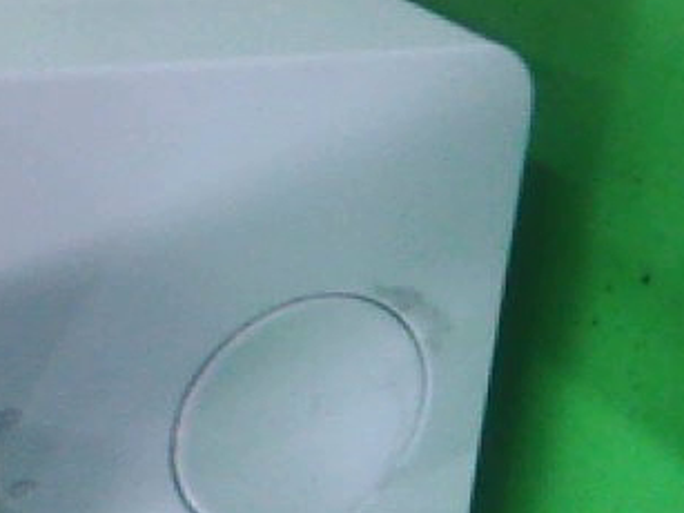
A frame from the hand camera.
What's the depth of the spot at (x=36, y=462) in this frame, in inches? 4.7
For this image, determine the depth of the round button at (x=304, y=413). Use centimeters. 13.3
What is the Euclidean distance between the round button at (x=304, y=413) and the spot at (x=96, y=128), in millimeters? 44
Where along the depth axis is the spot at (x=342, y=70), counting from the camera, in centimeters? 11.9
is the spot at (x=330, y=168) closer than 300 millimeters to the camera Yes.
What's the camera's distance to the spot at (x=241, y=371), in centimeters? 12.6
